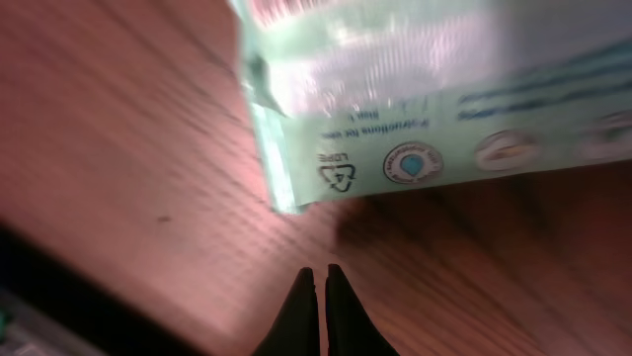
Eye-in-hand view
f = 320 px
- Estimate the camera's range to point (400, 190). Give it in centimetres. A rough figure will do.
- The range from the camera to point (400, 190) is 9 centimetres.
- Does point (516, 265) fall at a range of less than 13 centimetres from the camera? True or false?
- true
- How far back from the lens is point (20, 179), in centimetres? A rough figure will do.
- The estimated depth of point (20, 179) from the camera is 13 centimetres.
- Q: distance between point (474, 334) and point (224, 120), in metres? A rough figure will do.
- In the real scene, point (474, 334) and point (224, 120) are separated by 0.11 metres, point to point.
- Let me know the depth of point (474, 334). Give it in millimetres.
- In this image, the depth of point (474, 334) is roughly 110 millimetres.
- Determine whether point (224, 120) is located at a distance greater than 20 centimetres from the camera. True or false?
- false
